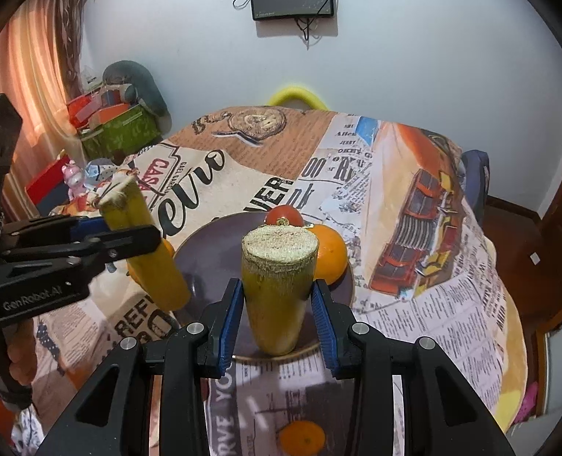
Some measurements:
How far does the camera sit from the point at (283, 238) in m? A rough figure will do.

0.11 m

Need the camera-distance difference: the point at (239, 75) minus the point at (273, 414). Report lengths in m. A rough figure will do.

0.92 m

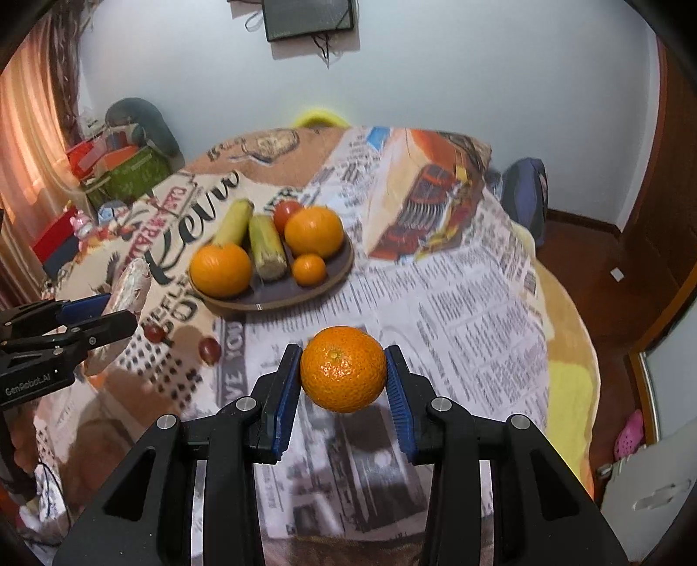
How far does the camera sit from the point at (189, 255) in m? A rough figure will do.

0.34 m

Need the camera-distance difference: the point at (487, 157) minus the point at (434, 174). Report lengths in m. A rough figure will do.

0.12 m

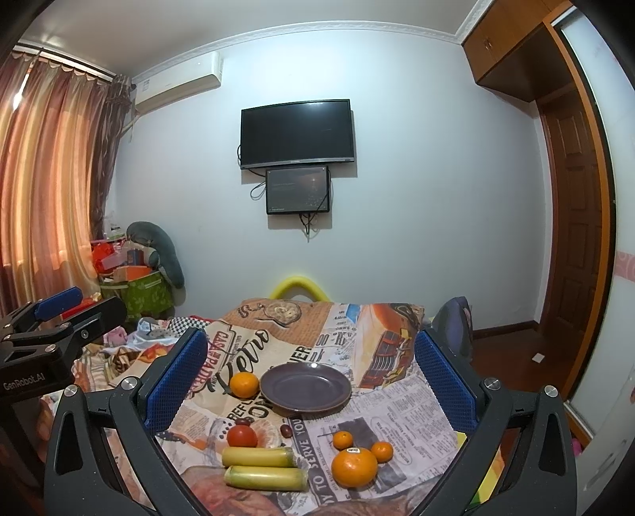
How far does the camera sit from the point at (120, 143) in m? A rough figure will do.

1.59 m

